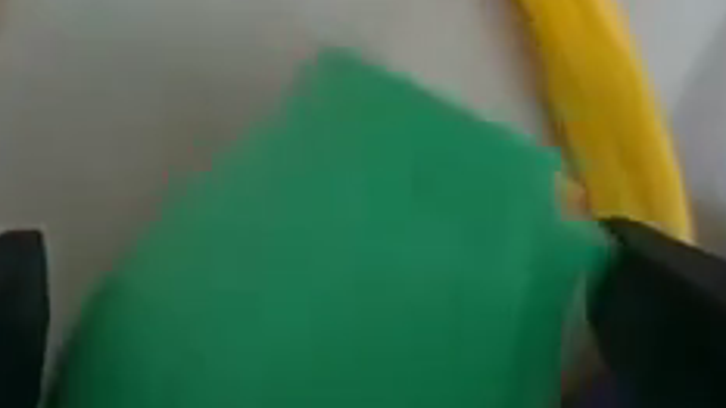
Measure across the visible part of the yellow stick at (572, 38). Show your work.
Actual size ≈ 1.4 cm
Edges: (528, 54), (628, 19)
Size in pixels = √((628 − 528)² + (54 − 19)²) = 106 px
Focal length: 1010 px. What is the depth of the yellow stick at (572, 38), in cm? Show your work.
Depth = focal length × actual size ÷ size in pixels = 1010 × 1.4 ÷ 106 = 13.3 cm
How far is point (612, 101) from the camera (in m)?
0.133
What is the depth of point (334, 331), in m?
0.092
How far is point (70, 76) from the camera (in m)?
0.119
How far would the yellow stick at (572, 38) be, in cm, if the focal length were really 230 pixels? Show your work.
Depth = focal length × actual size ÷ size in pixels = 230 × 1.4 ÷ 106 = 3.0 cm
